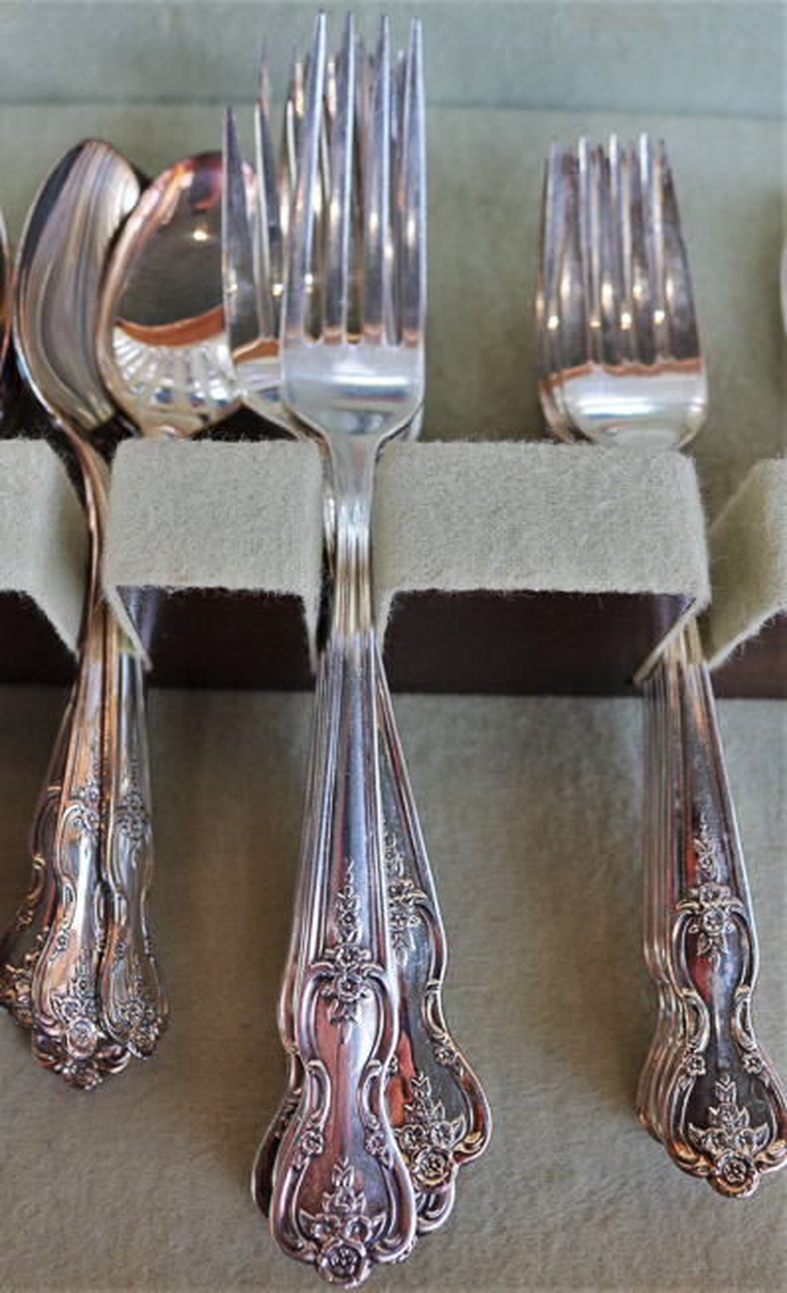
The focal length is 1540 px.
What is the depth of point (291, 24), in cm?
32.8
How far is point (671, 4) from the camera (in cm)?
33.0
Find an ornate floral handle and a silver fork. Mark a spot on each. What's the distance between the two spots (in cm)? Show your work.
Ornate floral handle: at (80, 855), depth: about 24.3 cm
Silver fork: at (406, 847), depth: about 24.5 cm
Gap in the image plane: about 5.2 cm
Depth gap = 24.5 - 24.3 = 0.2 cm
Total distance = sqrt(gap in the image plane^2 + depth gap^2) = sqrt(5.2^2 + 0.2^2) = 5.2 cm
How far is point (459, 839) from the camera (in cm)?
26.6
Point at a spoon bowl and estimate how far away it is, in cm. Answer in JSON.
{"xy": [171, 307], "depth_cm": 29.3}
